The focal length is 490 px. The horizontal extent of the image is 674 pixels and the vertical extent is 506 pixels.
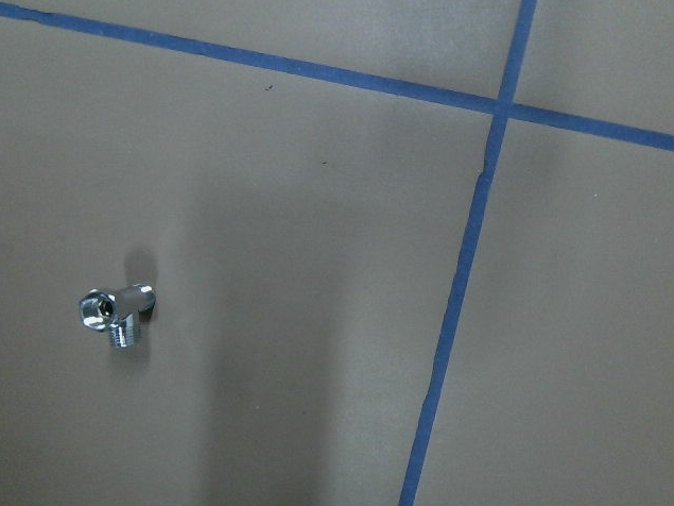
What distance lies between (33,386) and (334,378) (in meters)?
0.228

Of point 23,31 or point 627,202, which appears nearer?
point 627,202

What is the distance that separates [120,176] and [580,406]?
0.362m

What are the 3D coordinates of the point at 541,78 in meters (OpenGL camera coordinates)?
(0.137, 0.117, -0.328)

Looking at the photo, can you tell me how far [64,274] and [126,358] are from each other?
0.078 meters

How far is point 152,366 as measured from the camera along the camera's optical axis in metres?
0.361

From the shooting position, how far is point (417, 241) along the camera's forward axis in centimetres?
34.0

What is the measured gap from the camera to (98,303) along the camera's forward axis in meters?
0.309

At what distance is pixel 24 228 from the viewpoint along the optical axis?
0.365 m

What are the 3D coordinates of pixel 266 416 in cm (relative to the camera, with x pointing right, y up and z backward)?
(-5.1, -11.8, -35.5)

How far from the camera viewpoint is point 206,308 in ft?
1.167

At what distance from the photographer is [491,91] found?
1.086 feet

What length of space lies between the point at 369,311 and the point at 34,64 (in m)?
0.304

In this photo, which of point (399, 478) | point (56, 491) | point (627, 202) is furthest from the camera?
point (56, 491)

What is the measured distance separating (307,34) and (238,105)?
69mm

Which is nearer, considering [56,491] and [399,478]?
[399,478]

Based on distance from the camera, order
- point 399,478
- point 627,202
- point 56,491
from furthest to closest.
1. point 56,491
2. point 399,478
3. point 627,202

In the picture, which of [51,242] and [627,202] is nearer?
[627,202]

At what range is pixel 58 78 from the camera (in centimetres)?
35.7

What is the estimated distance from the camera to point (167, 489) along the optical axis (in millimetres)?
364

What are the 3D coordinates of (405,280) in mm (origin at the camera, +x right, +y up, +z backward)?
(48, -19, -342)

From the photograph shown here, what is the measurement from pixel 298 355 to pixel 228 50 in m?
0.221

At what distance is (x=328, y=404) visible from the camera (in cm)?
35.1
